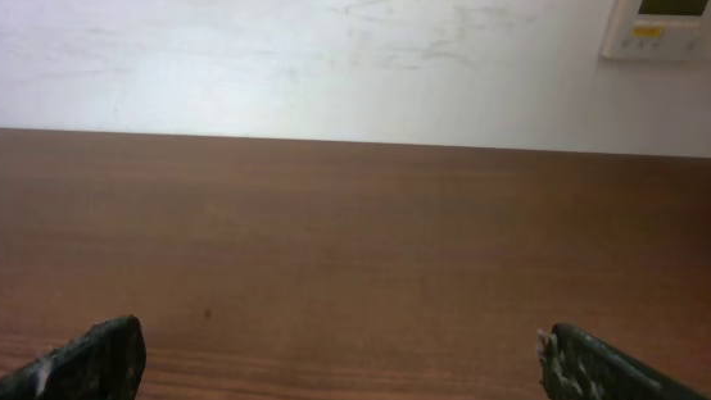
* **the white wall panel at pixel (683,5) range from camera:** 514mm
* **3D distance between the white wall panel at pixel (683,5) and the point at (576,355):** 625mm
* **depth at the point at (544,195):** 507mm
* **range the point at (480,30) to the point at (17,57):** 642mm
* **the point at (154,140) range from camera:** 600mm
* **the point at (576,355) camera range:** 84mm
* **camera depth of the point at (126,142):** 587mm
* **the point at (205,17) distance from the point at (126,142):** 213mm
